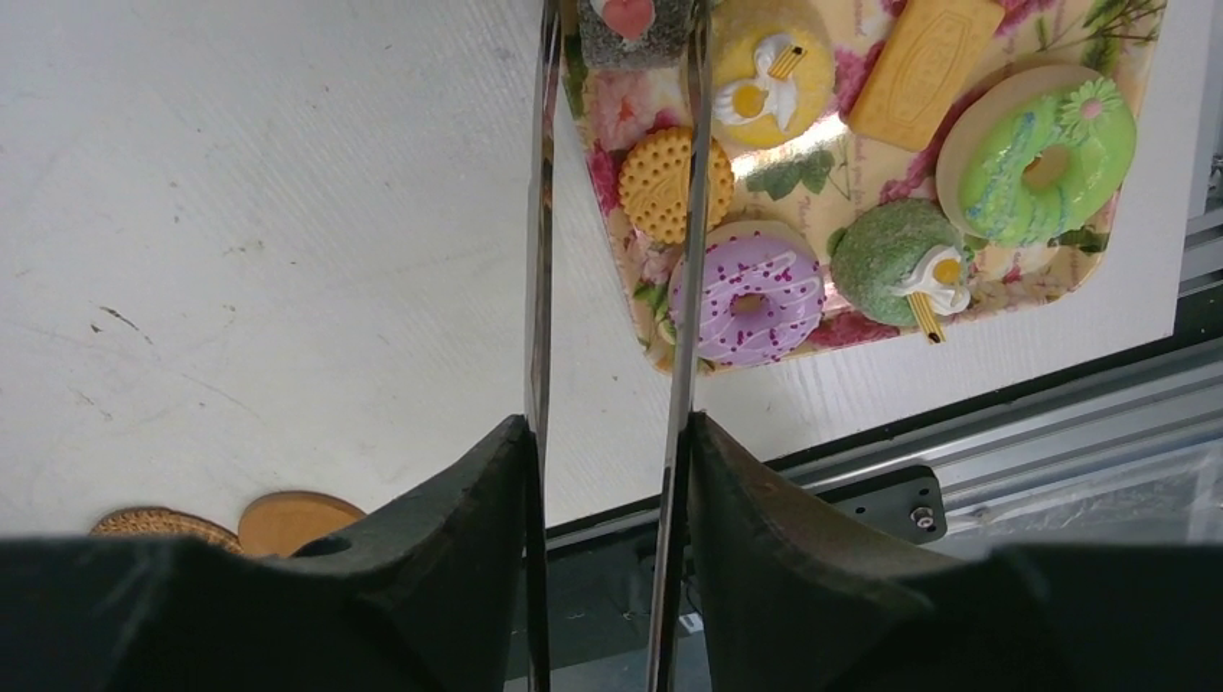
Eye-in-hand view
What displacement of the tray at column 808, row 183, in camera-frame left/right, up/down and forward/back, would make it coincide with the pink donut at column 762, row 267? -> Left: 0.9 inches, down: 1.5 inches, back: 0.5 inches.
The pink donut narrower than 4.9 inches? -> Yep.
